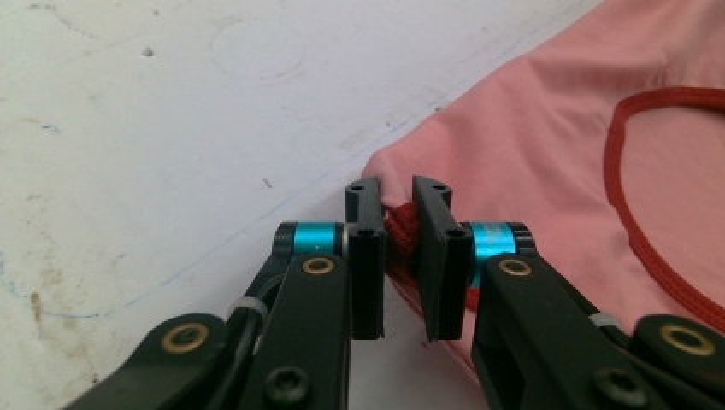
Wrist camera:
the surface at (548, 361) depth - 5.1 cm
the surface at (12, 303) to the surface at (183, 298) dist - 5.4 cm
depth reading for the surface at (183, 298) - 13.0 cm
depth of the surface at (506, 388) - 6.9 cm
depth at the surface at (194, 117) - 17.1 cm
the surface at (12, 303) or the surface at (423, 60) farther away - the surface at (423, 60)
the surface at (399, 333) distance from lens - 13.3 cm
